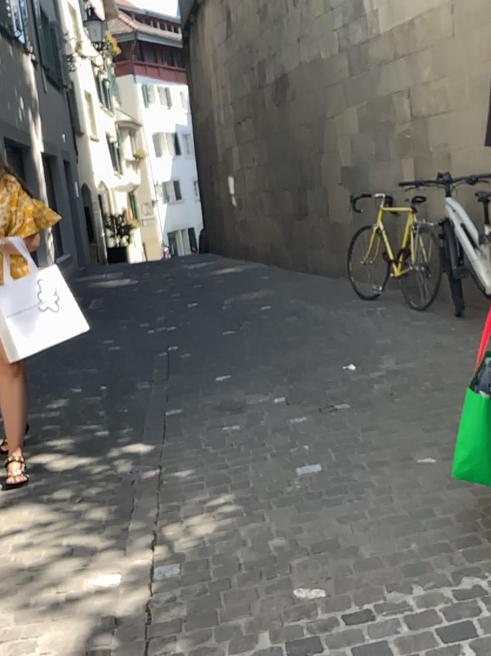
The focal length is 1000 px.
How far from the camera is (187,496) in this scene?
167 inches

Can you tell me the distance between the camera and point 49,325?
196 inches

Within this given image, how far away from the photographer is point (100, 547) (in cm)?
376

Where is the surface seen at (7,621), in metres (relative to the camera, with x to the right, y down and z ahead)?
(-0.72, 0.90, 3.21)

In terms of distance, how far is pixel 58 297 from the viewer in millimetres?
5062

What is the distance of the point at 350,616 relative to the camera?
2.87 m

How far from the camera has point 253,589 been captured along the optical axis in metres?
3.18

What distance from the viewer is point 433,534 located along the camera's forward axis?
335cm

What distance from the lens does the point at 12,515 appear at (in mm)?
4204

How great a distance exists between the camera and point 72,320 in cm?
502
